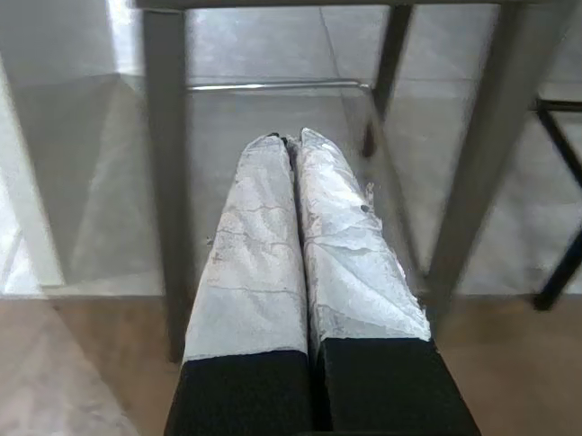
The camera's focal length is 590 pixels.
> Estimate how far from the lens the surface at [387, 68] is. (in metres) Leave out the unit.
1.000
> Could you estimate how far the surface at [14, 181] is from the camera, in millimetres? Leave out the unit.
706
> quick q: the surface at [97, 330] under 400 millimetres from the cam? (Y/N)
N
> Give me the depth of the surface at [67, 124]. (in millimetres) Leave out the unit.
860
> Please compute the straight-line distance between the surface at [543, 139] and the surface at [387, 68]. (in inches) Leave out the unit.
17.3
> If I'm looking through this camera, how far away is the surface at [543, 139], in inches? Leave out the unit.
48.9
